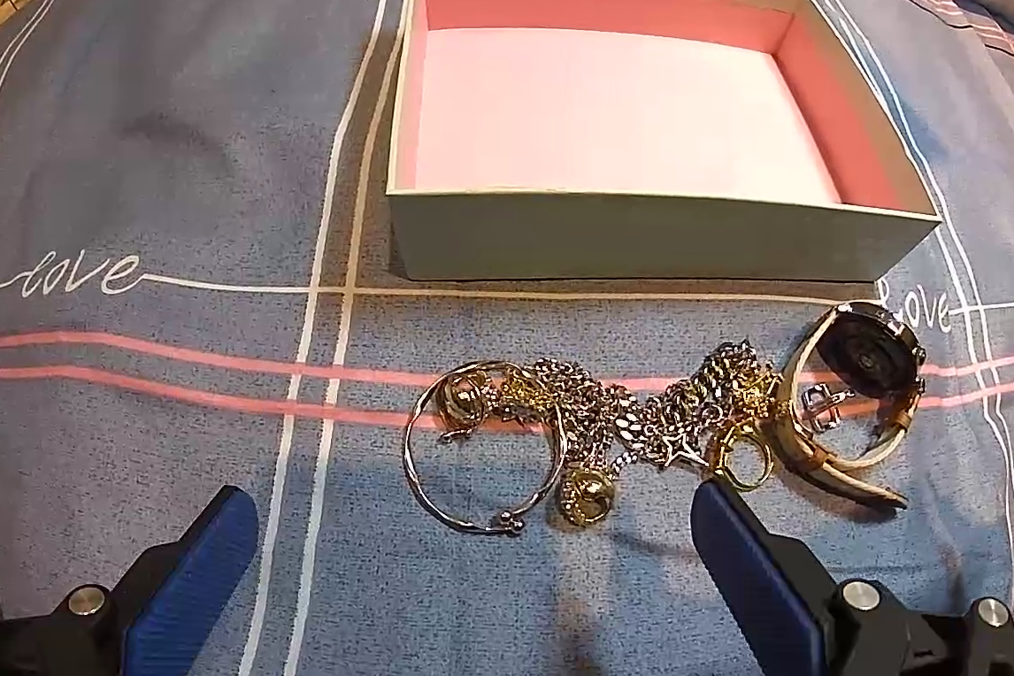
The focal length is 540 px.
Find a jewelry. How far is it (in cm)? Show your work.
Position in the image: (713, 411)
Edges: (586, 372), (598, 521)
Apparent size = sqrt((598 - 586)^2 + (521 - 372)^2) = 149 px
Physical size: about 4.8 cm
Depth = focal length * physical size / apparent size = 540 * 4.8 / 149 = 17.4 cm
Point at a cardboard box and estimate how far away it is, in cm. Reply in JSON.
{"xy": [595, 116], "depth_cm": 21.9}
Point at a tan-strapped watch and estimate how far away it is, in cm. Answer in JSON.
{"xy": [875, 355], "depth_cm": 15.8}
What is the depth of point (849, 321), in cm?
16.1
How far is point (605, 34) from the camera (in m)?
0.24
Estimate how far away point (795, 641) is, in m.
0.06
